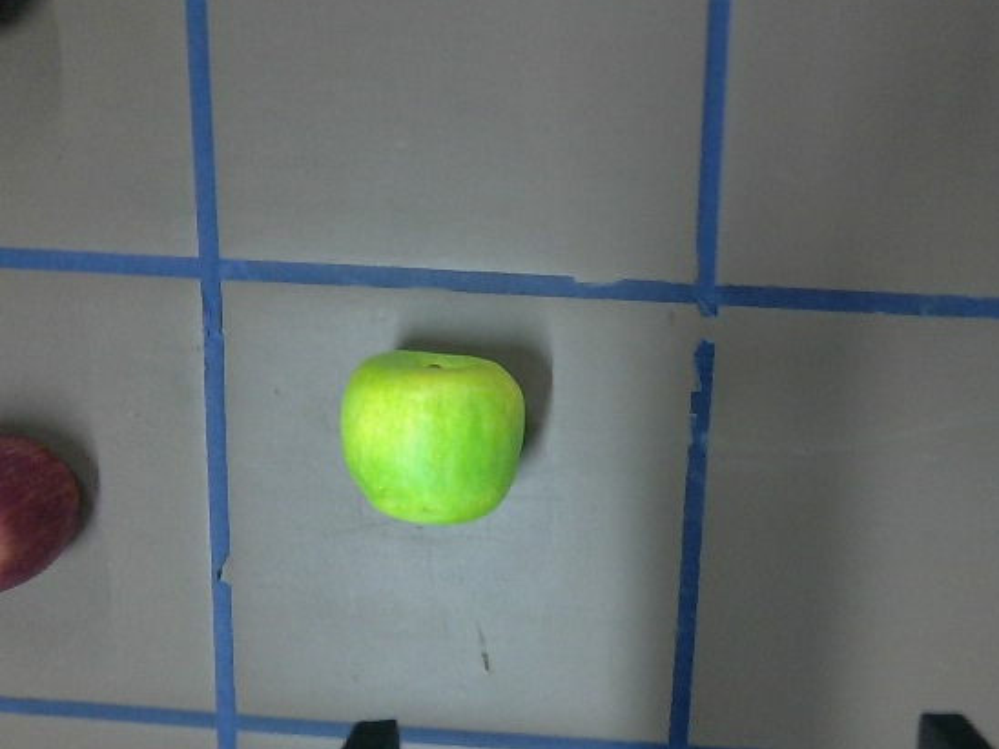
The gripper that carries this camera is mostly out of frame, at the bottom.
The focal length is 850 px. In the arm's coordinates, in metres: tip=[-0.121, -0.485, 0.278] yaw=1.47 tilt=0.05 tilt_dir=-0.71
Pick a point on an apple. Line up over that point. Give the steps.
Apple: at (431, 420)
Where the gripper would land: (631, 466)
Error right in the picture ≈ -0.082 m
Error up in the picture ≈ 0.036 m
Picture right, in the arm's axes = (cos(yaw), sin(yaw)) = (cos(1.47), sin(1.47)) = (0.101, 0.995)
Picture up, in the arm's axes = (-sin(yaw), cos(yaw)) = (-0.995, 0.101)
Move = error right · picture right + error up · picture up = -0.082 · (0.101, 0.995) + 0.036 · (-0.995, 0.101) = (-0.044, -0.078) m
New position = tip + move = (-0.121, -0.485) + (-0.044, -0.078) = (-0.165, -0.563) m
Distance to move = √((-0.044)² + (-0.078)²) = 0.090 m
Lined up before moving (within 0.02 m)? 0.090 ≥ 0.02, so no
